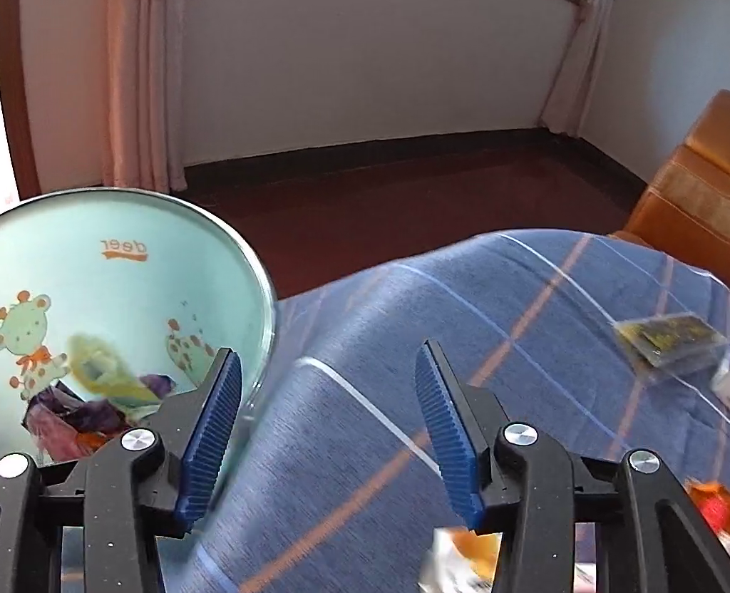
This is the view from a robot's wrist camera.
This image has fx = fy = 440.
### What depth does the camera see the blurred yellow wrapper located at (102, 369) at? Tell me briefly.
The depth is 12.1 in.

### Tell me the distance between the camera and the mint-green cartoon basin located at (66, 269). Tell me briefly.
Approximately 10.9 in.

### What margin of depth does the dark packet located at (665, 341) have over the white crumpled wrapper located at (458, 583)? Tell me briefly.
It's 5.1 in farther away.

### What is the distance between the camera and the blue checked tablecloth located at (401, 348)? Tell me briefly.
8.5 in or so.

